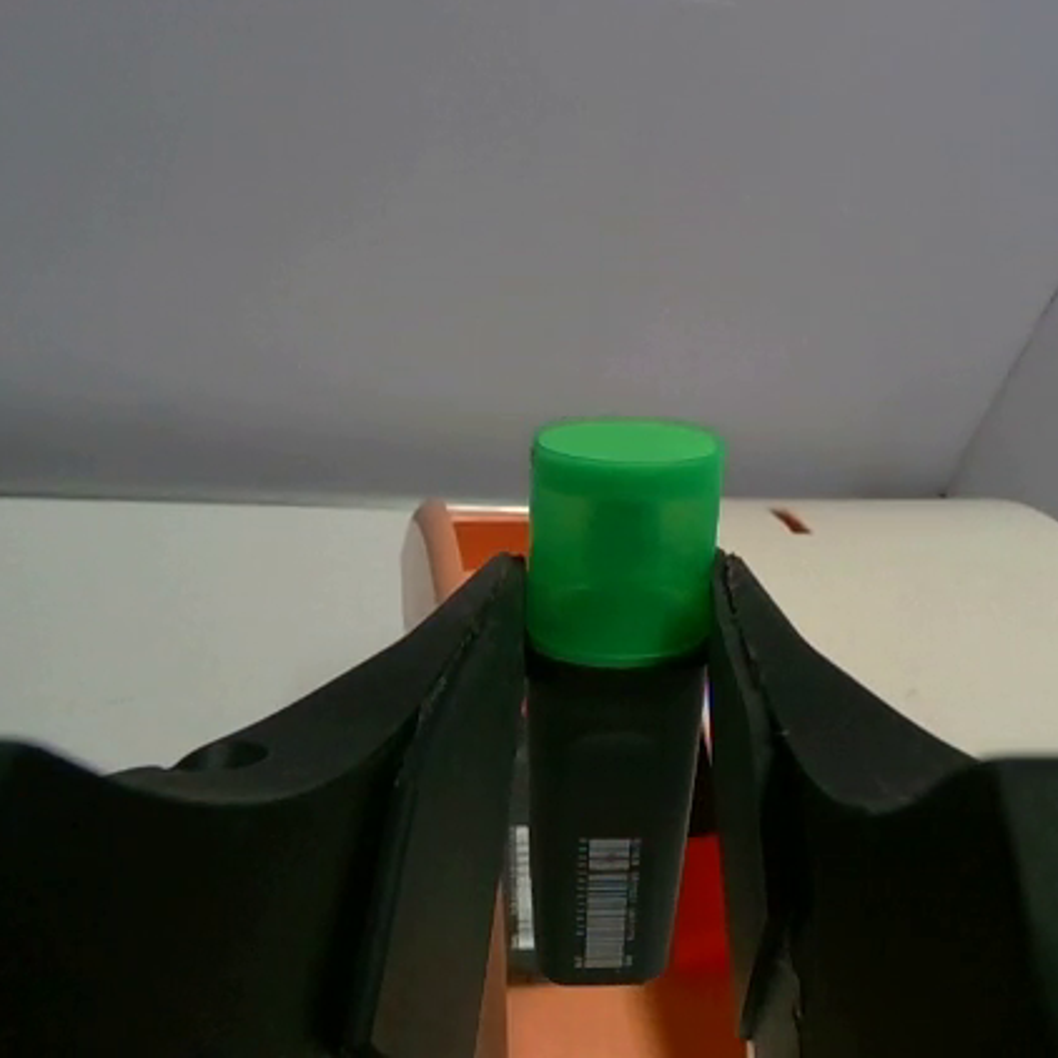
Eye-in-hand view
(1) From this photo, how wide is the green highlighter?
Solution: 2.4 cm
